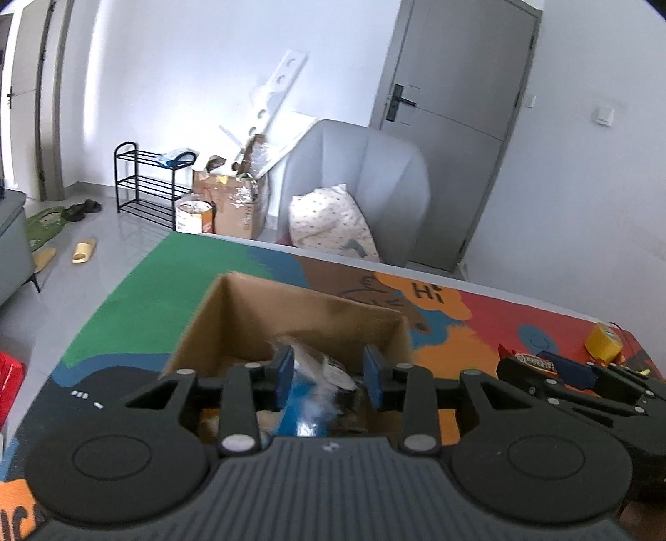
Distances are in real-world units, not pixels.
Between point (141,59) and point (472,68), the distance is 2.12m.
Relative to the camera, point (273,63) sits at a depth of 1.45m.
The distance from the camera to point (209,109) is 1.62m.
